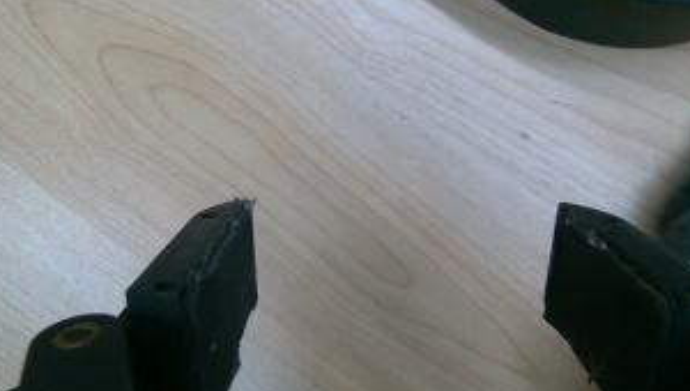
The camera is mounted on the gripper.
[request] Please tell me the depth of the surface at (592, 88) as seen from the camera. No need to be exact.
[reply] 166 millimeters
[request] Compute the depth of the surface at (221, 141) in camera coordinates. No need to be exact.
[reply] 163 millimeters
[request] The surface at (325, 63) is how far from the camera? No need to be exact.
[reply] 167 millimeters
